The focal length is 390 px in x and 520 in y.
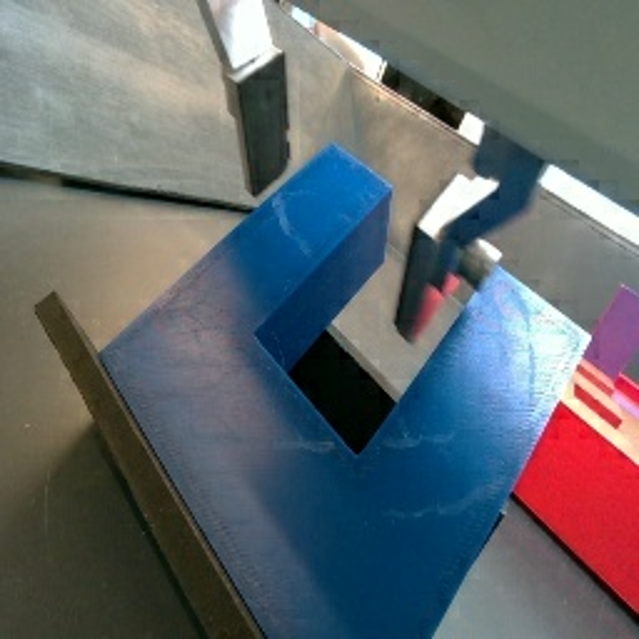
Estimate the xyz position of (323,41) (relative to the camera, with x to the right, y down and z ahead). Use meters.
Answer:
(0.015, -0.302, 0.561)

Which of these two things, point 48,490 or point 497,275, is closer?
point 48,490

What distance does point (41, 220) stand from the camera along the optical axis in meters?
0.206

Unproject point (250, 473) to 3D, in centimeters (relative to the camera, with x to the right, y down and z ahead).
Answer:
(-2.2, 4.1, 13.7)

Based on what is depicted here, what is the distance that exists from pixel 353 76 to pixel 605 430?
51.5cm

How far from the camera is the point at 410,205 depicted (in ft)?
1.862

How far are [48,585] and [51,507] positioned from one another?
0.018m

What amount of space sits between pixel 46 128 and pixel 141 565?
8.60 inches

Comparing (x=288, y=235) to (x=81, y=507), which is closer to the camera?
(x=81, y=507)

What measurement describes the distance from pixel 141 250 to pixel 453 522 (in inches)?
7.86

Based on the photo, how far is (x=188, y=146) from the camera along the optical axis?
0.322m

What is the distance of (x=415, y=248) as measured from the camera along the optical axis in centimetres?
16.4

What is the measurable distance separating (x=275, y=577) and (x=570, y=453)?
178 millimetres

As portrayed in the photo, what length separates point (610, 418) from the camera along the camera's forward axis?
252mm

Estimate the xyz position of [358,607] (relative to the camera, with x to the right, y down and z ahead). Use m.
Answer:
(0.014, 0.065, 0.116)

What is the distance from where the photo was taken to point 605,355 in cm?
33.5

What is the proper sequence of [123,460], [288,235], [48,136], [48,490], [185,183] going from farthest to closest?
[185,183], [48,136], [288,235], [48,490], [123,460]

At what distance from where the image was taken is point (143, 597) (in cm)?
10.4

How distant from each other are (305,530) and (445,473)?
5.0 cm

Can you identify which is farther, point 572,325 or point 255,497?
point 572,325

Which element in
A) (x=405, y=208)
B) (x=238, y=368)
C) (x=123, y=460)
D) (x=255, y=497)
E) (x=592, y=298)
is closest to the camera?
(x=123, y=460)

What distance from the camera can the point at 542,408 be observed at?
0.142 m

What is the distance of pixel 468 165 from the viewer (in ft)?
1.728
